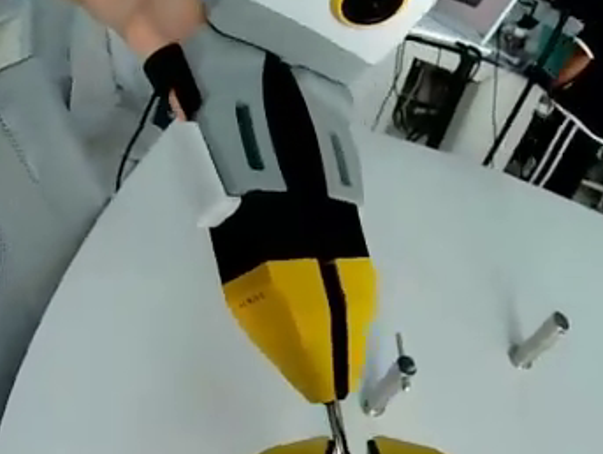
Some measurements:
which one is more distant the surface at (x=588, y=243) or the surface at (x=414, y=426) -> That would be the surface at (x=588, y=243).
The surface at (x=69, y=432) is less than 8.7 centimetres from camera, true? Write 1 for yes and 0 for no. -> 0
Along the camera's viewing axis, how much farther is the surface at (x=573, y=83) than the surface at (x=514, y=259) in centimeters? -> That's about 95.3 centimetres.
